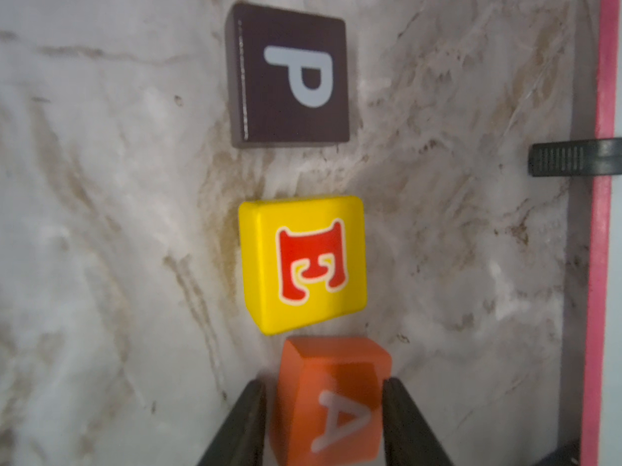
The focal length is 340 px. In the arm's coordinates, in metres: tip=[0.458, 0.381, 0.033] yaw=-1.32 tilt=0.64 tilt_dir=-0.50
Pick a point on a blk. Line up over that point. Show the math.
Blk: at (329, 419)
Spot straight below the gripper: (327, 398)
Error right in the picture ~ -0.001 m
Error up in the picture ~ -0.003 m
Picture right, in the arm's axes = (cos(yaw), sin(yaw)) = (cos(-1.32), sin(-1.32)) = (0.248, -0.969)
Picture up, in the arm's axes = (-sin(yaw), cos(yaw)) = (0.969, 0.248)
Move = error right * picture right + error up * picture up = -0.001 * (0.248, -0.969) + (-0.003) * (0.969, 0.248) = (-0.003, 0.000) m
Goal = tip + move = (0.458, 0.381) + (-0.003, 0.000) = (0.455, 0.381) m
Length of the move = sqrt((-0.003)**2 + 0.000**2) = 0.003 m
Lined up before moving (within 0.02 m)? 0.003 < 0.02, so yes
